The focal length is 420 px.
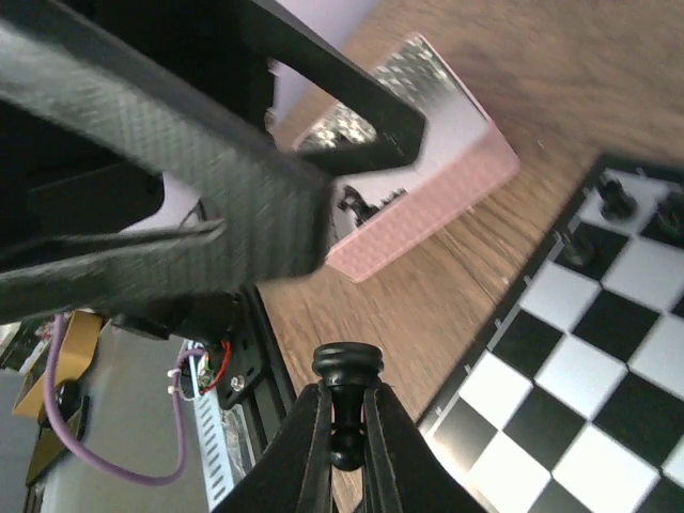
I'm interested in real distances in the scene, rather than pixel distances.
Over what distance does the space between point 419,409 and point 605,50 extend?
290 mm

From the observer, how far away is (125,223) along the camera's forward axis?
12.2 cm

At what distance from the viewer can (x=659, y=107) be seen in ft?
0.847

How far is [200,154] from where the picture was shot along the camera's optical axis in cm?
6.0

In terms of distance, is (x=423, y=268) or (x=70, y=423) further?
(x=70, y=423)

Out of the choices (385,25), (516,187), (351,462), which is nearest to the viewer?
(351,462)

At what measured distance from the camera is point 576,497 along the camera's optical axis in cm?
19.3

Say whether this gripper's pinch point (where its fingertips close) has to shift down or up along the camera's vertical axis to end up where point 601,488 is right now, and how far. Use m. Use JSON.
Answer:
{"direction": "down", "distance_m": 0.072}

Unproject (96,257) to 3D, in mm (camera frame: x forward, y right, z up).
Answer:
(71, -42, 0)

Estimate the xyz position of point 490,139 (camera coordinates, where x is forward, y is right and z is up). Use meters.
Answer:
(0.282, 0.102, 0.079)

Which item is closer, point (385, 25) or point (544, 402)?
point (544, 402)

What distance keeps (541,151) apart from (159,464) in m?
0.491

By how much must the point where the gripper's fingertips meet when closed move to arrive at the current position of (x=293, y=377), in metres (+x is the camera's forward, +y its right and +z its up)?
(0.283, -0.044, -0.076)

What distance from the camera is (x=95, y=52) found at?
56 millimetres

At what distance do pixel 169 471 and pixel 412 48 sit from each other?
0.497 m

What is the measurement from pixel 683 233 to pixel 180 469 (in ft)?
1.466

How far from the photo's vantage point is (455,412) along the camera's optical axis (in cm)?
24.9

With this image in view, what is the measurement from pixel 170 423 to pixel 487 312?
1.287ft

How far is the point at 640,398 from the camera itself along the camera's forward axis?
192 millimetres

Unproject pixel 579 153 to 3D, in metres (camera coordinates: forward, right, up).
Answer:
(0.281, 0.163, 0.070)

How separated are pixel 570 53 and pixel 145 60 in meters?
0.356

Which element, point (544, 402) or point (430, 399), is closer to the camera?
point (544, 402)

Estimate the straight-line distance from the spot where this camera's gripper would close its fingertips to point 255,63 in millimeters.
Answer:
105

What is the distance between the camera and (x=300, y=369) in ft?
1.236

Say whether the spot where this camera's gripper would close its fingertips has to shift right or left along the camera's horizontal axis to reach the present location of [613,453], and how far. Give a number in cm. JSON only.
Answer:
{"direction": "right", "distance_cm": 12.5}

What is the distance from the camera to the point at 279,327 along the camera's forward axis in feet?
1.383

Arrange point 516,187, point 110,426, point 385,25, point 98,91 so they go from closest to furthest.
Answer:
point 98,91 < point 516,187 < point 385,25 < point 110,426
